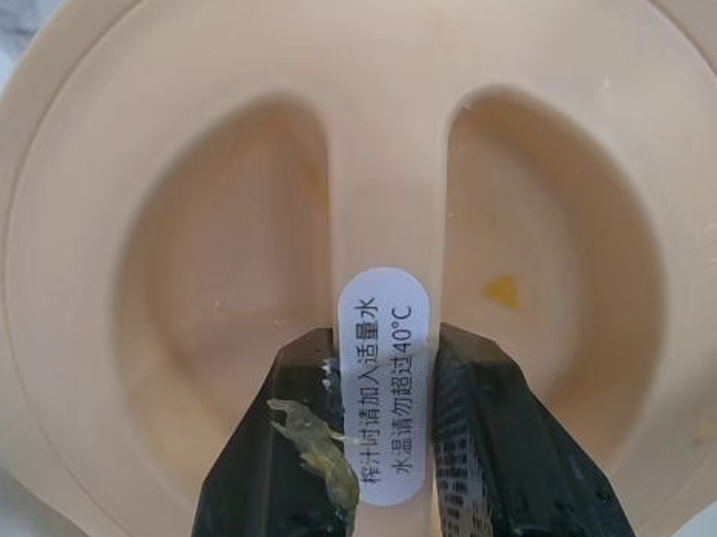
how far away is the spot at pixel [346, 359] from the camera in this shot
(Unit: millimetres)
87
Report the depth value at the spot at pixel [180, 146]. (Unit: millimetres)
85
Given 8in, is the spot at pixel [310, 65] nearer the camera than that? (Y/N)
Y
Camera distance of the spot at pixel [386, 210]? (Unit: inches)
3.3
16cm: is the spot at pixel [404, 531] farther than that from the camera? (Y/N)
N
